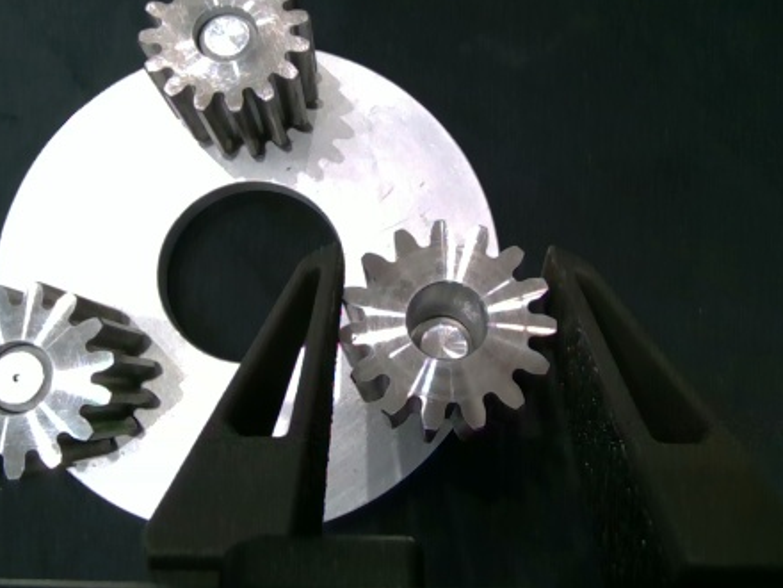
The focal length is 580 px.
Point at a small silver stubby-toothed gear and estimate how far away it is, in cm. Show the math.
Pixel: (228, 41)
Opposite edges: (146, 65), (313, 55)
Size in the image = sqrt((313 - 146)^2 + (65 - 55)^2) = 167 px
Physical size: about 4.1 cm
Distance = focal length * physical size / size in the image = 580 * 4.1 / 167 = 14.2 cm
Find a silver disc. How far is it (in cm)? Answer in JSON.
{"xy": [376, 168], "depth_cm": 16.7}
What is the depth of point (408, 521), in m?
0.153
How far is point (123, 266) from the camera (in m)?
0.155
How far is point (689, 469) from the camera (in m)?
0.073
